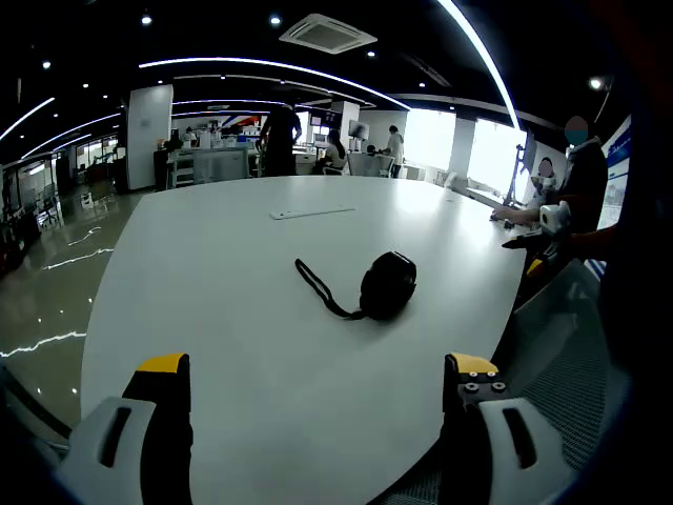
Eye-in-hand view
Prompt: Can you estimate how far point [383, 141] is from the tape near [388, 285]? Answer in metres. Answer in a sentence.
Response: Measured in 3D, the distance from the tape near [388, 285] to point [383, 141] is 6.963 m.

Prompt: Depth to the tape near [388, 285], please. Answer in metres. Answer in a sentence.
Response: The tape near [388, 285] appears at a camera distance of 0.282 m.

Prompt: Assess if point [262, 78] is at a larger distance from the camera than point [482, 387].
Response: yes

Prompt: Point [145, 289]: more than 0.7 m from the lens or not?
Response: no

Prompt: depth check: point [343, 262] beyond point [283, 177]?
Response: no

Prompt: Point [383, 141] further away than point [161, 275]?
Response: yes

